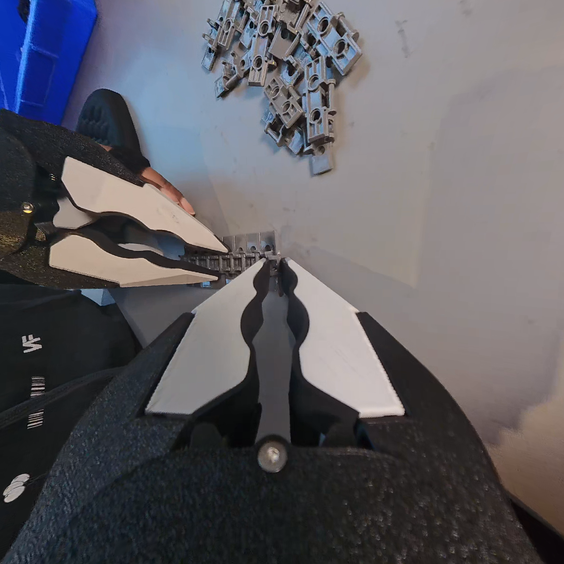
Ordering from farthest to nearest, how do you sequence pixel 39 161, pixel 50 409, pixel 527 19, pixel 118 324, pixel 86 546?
pixel 118 324 > pixel 50 409 > pixel 39 161 > pixel 527 19 > pixel 86 546

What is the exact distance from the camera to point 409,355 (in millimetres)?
79

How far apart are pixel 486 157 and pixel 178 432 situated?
5.45 inches

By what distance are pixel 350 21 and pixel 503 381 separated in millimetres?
175

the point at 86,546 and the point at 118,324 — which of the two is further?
the point at 118,324

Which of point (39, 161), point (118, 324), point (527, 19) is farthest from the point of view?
point (118, 324)

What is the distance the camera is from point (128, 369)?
7.2 cm

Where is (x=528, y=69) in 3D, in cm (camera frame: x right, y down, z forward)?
(8.6, -7.4, 9.6)

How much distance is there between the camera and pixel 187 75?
0.671 ft

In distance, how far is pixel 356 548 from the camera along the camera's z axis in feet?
0.132

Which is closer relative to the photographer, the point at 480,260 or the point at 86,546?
the point at 86,546

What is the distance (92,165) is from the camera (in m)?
0.146

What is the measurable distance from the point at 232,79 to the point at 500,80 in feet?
0.469

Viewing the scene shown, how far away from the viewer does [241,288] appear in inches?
4.21

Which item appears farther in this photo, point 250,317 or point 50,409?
point 50,409

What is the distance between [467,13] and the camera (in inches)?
4.09

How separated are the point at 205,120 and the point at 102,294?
0.874ft

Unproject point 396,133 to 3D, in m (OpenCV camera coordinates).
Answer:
(0.051, -0.067, 0.122)

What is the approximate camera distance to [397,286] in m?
0.127

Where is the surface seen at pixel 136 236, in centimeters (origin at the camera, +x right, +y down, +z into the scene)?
(-15.3, -4.7, 27.1)

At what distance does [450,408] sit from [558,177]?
9.0cm

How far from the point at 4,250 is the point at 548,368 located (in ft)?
0.875

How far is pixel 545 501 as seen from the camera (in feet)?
0.332
